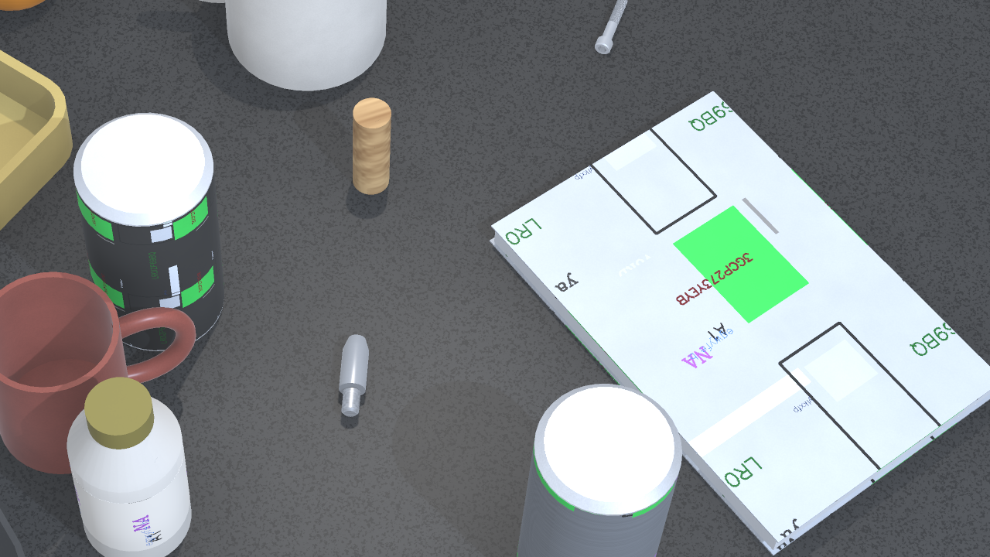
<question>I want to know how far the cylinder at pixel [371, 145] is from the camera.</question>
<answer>113.9 cm</answer>
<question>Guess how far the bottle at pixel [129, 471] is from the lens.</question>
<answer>98.3 cm</answer>
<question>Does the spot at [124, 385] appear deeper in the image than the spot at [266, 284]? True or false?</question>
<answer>false</answer>
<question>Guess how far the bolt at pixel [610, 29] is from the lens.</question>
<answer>124.0 cm</answer>
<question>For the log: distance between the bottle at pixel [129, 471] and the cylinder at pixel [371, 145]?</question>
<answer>24.3 cm</answer>
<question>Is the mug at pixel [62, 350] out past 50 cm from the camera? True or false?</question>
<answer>true</answer>
